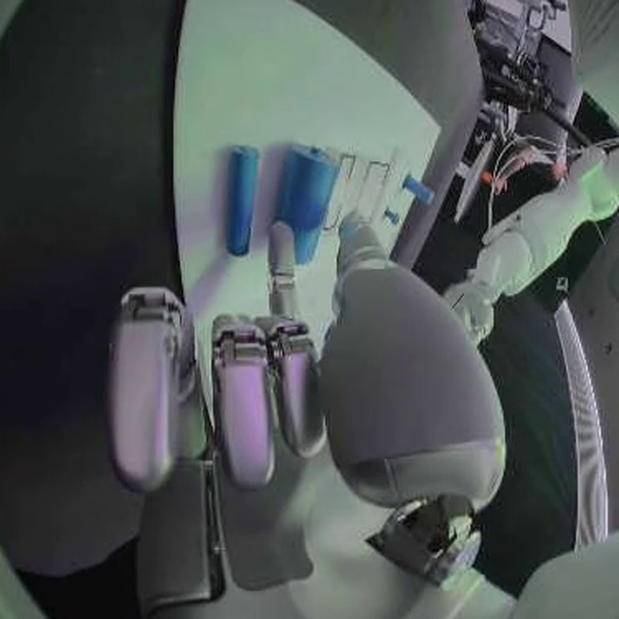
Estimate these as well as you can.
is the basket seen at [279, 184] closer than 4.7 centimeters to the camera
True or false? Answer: not in frame
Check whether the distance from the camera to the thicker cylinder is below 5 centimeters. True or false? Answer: false
